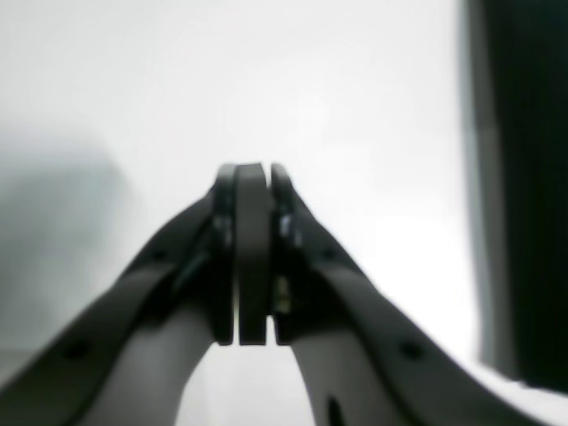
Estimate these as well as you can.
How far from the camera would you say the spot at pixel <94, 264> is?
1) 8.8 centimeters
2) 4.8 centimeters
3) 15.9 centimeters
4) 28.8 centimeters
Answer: 3
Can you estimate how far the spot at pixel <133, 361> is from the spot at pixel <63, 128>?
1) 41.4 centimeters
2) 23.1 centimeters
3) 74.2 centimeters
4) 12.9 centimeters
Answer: 4
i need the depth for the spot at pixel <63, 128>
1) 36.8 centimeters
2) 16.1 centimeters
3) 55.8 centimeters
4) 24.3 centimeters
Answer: 2
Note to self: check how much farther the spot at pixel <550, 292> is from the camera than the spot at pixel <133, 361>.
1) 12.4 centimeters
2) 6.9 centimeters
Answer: 1
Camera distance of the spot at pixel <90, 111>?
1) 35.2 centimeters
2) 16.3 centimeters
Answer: 2
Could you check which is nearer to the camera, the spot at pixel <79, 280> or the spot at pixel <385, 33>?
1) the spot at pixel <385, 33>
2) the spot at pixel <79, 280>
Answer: 2
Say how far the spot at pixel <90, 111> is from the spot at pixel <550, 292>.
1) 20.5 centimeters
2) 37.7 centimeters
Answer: 1
